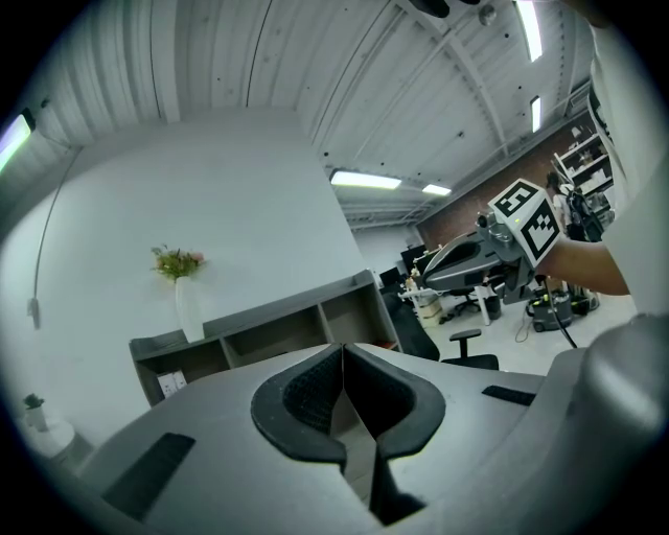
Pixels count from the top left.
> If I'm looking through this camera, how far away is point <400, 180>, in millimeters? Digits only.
2146
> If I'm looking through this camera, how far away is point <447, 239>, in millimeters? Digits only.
4384
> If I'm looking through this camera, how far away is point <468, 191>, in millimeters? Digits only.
3575
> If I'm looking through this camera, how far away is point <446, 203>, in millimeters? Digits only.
4169
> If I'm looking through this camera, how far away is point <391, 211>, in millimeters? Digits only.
3949
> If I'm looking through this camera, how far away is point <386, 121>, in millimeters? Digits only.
1506
